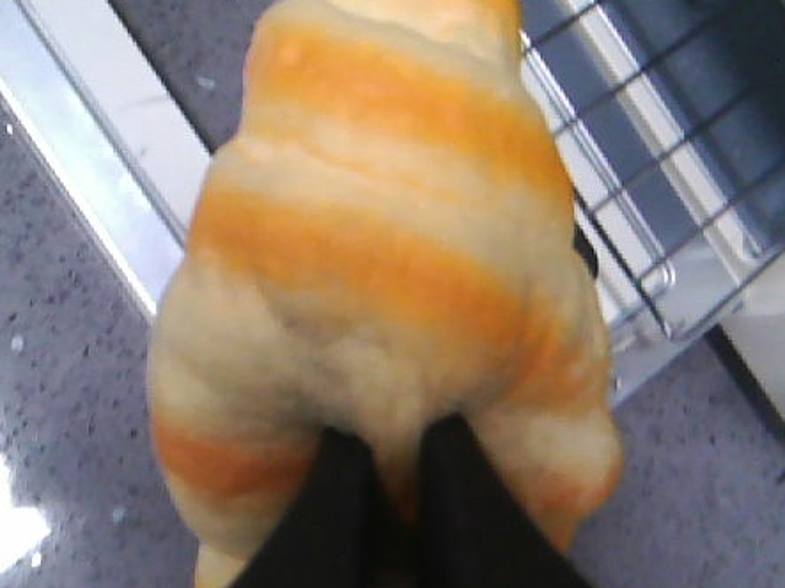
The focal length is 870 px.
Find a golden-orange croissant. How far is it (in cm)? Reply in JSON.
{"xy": [383, 278], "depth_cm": 11.2}
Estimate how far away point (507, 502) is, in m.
0.091
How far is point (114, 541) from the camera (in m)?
0.264
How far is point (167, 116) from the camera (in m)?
0.249
